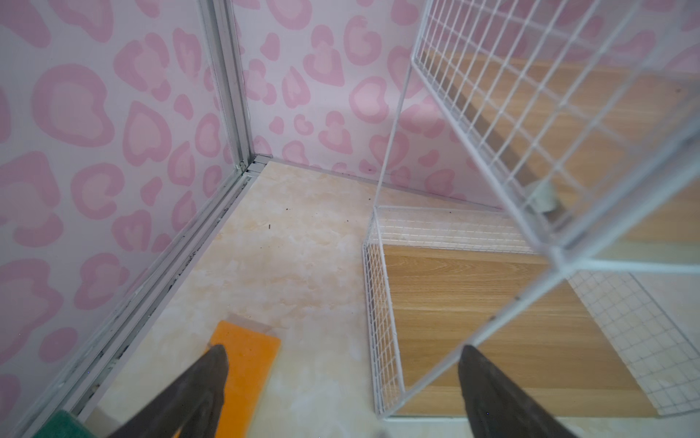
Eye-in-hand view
The orange sponge sits nineteen centimetres from the gripper's fingertips.
